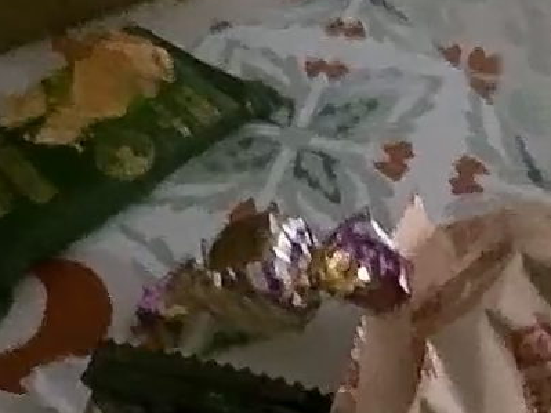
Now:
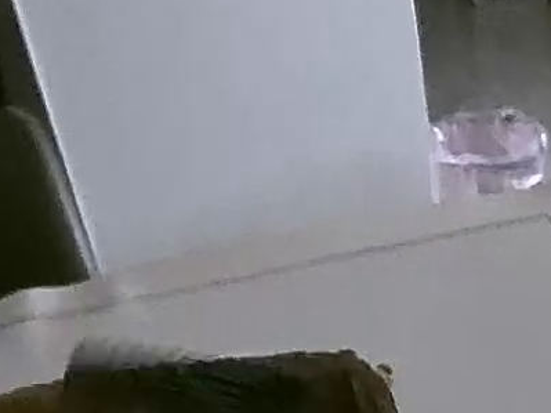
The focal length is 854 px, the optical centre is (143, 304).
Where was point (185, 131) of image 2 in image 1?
out of view
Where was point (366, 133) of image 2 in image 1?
out of view
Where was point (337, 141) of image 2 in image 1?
out of view
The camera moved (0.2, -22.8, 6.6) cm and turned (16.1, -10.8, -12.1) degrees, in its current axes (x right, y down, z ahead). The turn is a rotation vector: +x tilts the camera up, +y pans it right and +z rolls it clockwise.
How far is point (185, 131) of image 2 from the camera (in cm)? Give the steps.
Same point in image 1: out of view, so can't triangulate
Depth by eye ≈ 132.3 cm
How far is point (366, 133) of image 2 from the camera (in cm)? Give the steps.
Same point in image 1: out of view, so can't triangulate
Depth by eye ≈ 132.8 cm
